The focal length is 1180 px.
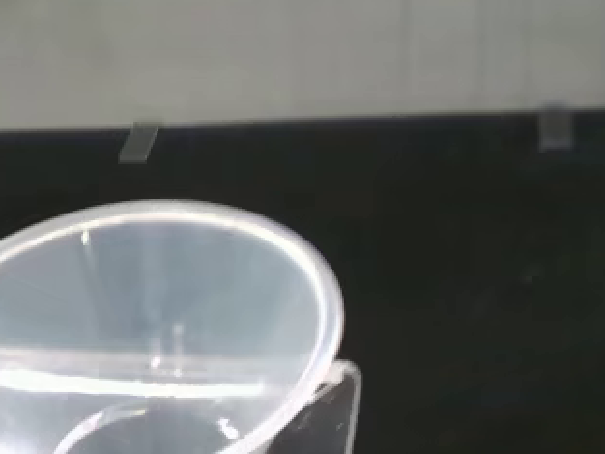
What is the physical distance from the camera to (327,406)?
0.848ft

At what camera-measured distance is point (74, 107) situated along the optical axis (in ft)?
3.278

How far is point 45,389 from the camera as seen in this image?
0.249 meters

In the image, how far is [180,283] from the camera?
0.257 m

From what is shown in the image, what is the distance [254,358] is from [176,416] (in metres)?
0.022

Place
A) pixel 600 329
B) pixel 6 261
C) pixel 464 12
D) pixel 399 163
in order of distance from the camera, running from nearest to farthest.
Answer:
pixel 6 261, pixel 600 329, pixel 399 163, pixel 464 12

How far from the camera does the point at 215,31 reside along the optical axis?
0.947 meters

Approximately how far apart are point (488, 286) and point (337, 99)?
0.409m

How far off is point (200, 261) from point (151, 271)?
0.012 m

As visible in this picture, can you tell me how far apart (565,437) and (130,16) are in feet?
1.864

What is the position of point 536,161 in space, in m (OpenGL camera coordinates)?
(0.130, 0.036, -0.680)

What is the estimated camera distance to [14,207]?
70.2 cm

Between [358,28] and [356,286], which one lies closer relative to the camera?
[356,286]

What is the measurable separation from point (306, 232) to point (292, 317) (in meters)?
0.409

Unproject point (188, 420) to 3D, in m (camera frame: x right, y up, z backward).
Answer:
(-0.024, -0.041, -0.246)

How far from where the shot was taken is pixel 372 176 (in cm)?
68.6

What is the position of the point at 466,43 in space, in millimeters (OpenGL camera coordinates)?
(126, 141, -944)

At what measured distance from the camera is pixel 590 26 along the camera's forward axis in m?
0.931

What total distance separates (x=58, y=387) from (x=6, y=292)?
2.3 centimetres

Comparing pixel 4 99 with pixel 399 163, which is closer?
pixel 399 163

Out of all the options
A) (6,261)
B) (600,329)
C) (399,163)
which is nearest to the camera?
(6,261)

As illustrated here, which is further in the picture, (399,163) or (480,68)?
(480,68)

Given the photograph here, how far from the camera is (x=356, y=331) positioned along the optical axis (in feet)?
1.877
